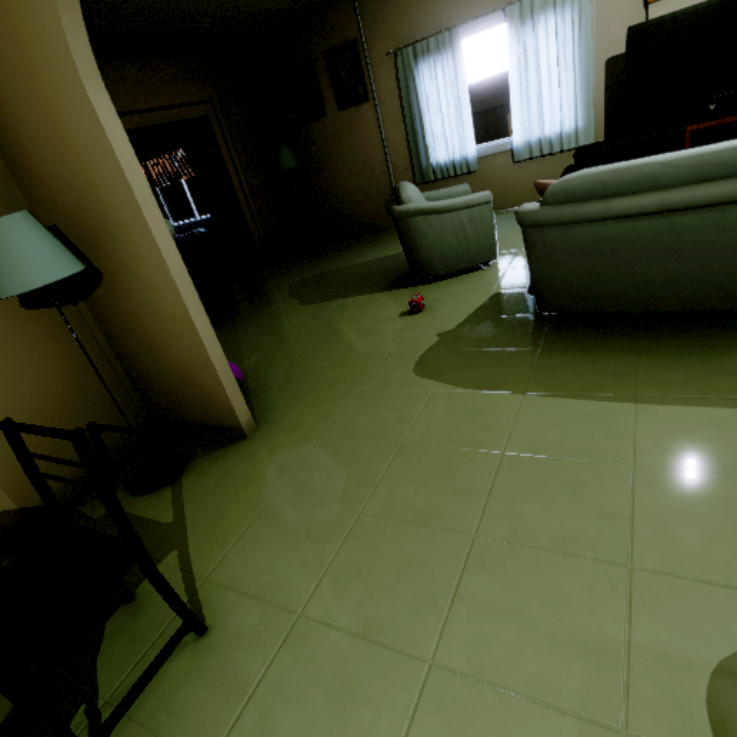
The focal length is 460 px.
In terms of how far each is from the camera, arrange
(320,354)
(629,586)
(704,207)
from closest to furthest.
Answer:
(629,586), (704,207), (320,354)

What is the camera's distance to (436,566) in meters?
1.65

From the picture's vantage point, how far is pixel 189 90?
585 cm

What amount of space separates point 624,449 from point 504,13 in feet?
17.6

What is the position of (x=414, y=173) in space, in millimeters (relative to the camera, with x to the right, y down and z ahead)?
(628, -2687, 6554)

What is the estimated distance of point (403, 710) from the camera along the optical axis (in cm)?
125

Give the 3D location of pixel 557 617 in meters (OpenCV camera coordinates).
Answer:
(0.57, 0.76, 1.39)

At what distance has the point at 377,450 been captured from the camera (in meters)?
2.34

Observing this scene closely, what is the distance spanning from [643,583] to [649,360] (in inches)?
54.6

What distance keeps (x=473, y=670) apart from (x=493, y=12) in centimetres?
627

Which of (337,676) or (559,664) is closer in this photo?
(559,664)

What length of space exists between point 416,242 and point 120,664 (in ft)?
12.1

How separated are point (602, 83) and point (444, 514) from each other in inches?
215

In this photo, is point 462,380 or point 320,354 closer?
point 462,380

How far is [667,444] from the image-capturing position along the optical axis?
1915mm

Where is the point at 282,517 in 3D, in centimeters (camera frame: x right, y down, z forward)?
(-40, 70, 206)

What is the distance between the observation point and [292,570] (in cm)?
178

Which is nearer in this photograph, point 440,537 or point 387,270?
point 440,537

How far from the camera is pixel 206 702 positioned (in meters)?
1.39

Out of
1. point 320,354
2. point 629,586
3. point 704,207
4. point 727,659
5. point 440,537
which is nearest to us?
point 727,659

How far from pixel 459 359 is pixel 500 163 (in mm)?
4116

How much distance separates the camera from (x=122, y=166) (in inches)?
81.6

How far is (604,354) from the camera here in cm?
261
